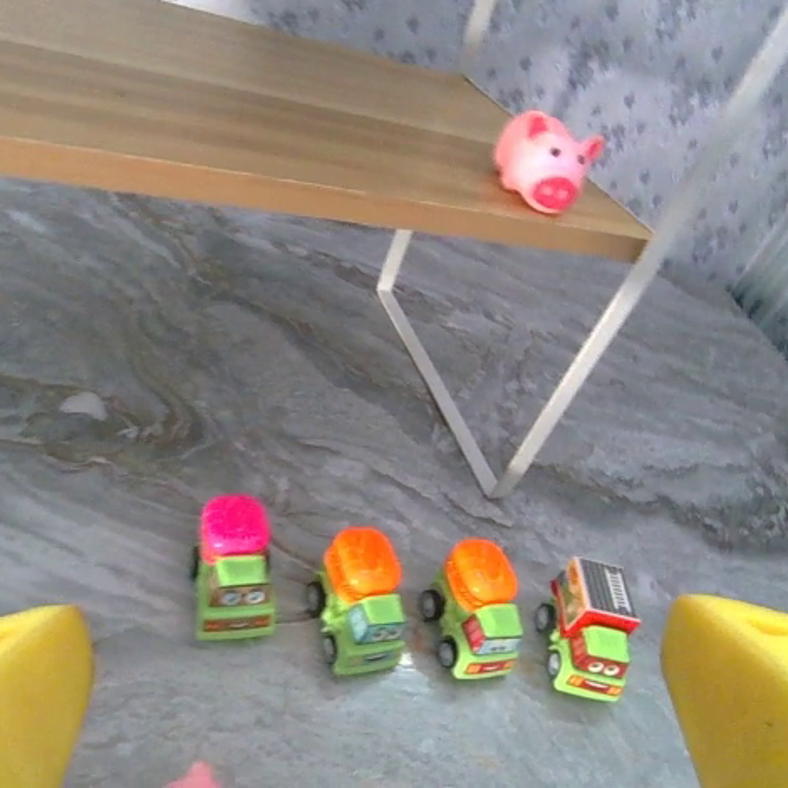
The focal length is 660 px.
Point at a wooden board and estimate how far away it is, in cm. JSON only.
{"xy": [84, 84], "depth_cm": 21.0}
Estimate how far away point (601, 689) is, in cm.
27.4
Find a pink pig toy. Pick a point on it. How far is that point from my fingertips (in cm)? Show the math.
Where the fingertips would meet: at (378, 634), depth ≈ 9.3 cm
Pink pig toy: at (542, 163), depth ≈ 23.9 cm
Forward = object depth - fingertip depth = 23.9 - 9.3 = 14.6 cm
Right of the fingertips ≈ 6.2 cm
Down from the fingertips ≈ -11.7 cm
Total distance = √(forward² + right² + down²) = √(14.6² + 6.2² + (-11.7)²) = 19.7 cm
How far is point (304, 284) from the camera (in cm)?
47.3
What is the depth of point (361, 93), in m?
0.302
